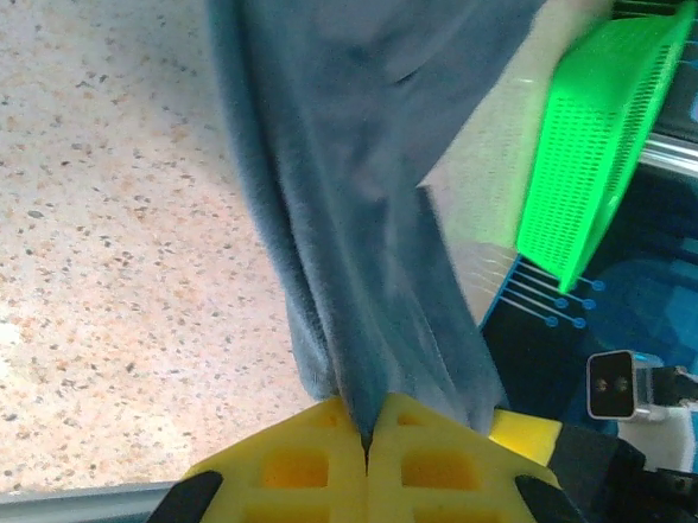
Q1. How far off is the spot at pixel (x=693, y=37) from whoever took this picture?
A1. 0.600 meters

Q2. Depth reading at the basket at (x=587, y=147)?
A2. 0.527 meters

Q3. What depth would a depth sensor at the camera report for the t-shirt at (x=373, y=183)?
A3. 0.275 meters

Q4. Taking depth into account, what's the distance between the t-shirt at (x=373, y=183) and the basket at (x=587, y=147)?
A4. 0.374 meters

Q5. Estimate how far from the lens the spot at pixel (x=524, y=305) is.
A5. 0.803 meters

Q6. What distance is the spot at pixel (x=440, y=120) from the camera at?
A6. 0.343 meters

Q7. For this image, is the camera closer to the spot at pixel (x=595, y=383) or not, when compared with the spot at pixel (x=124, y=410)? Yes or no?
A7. no

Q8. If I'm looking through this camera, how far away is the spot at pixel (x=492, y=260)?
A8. 0.648 meters

